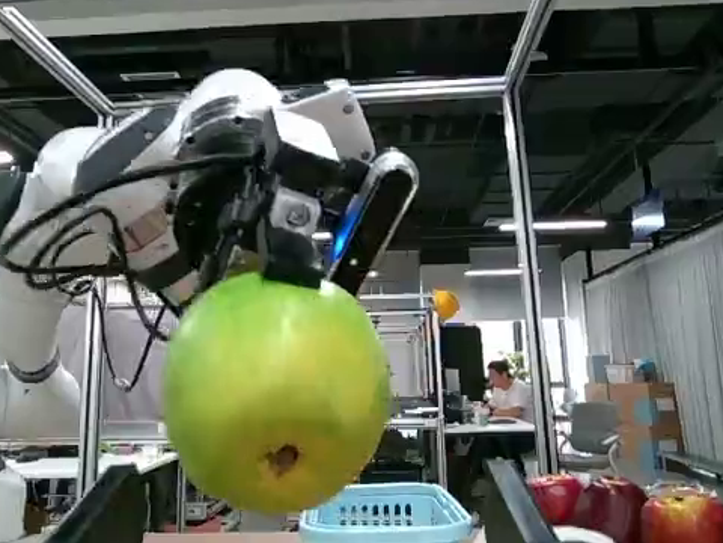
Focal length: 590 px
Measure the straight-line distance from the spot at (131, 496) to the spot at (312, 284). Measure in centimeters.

10.9

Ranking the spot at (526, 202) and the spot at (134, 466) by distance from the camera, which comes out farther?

spot at (526, 202)

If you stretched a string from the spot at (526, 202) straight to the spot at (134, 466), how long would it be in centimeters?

143.3

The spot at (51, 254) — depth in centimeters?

51.6

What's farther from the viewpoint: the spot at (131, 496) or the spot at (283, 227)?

spot at (283, 227)

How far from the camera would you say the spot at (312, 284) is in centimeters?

22.4

